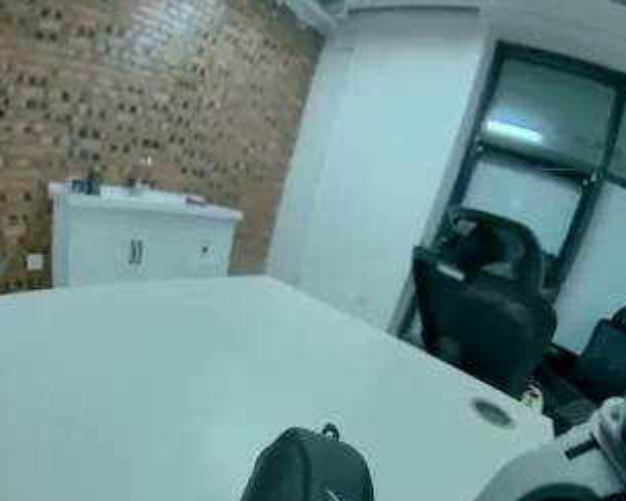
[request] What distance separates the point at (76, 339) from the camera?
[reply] 27 centimetres
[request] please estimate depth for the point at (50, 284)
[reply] 150 centimetres
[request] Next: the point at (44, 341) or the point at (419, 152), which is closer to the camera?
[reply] the point at (44, 341)
